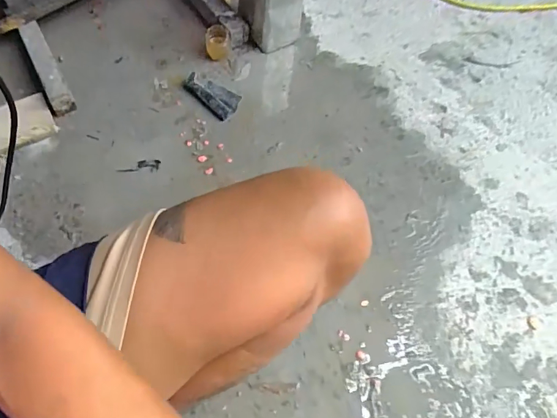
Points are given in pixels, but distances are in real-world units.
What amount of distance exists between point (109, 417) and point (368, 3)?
117.9 cm

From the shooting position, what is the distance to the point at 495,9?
1.188m

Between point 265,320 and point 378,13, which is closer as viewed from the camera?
point 265,320

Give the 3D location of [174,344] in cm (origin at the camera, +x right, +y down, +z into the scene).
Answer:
(-8.5, 10.8, 33.3)

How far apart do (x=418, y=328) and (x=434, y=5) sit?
0.862 m

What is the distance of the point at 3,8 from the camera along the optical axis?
98.6 cm

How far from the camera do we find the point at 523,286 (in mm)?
792

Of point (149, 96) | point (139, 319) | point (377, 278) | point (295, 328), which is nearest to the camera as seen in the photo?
point (139, 319)

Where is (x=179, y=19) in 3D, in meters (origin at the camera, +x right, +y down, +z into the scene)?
(-0.261, -0.492, 1.066)

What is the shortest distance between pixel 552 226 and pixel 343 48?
1.900 feet

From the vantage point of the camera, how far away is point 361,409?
0.659 m

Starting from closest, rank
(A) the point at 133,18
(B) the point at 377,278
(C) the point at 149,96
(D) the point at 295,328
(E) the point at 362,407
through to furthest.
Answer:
1. (D) the point at 295,328
2. (E) the point at 362,407
3. (B) the point at 377,278
4. (C) the point at 149,96
5. (A) the point at 133,18

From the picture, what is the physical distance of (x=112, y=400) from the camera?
0.844ft

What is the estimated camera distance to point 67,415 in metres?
0.249

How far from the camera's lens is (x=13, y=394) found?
9.77 inches

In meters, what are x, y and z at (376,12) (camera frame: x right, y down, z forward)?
(0.245, -0.514, 1.159)

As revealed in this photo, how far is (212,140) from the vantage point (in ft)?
2.900

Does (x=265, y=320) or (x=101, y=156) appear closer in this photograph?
(x=265, y=320)

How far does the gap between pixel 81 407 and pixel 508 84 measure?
1074mm

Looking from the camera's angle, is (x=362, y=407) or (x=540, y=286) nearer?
(x=362, y=407)

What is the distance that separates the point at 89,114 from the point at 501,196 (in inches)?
33.54

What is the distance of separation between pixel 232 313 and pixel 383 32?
3.176 feet

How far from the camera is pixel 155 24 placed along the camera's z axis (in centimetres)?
108.9
